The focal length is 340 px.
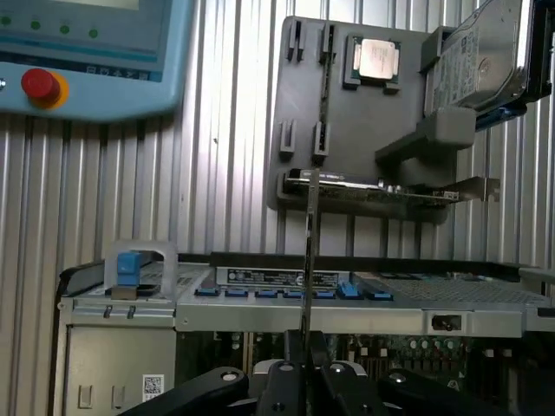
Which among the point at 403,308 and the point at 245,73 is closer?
the point at 403,308

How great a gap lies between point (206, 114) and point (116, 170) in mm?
117

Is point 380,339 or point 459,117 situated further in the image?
point 380,339

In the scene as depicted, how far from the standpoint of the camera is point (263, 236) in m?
0.384

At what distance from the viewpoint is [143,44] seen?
1.136ft

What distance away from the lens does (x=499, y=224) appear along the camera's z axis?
1.311ft

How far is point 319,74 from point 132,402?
0.353m

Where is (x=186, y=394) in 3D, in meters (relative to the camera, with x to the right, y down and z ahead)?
(-0.024, 0.049, 0.091)

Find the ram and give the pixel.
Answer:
(310, 261)

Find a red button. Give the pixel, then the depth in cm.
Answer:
[39,84], 31.6 cm

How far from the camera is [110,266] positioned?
23.6 centimetres

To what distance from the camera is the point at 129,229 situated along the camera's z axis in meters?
0.373

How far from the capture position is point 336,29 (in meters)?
0.361

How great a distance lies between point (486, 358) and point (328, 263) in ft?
0.667

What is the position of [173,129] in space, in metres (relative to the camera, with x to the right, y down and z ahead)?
(-0.115, -0.092, 0.380)

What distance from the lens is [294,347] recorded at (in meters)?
0.131

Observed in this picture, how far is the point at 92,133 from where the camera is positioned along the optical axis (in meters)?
0.374

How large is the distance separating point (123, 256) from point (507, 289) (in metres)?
0.314
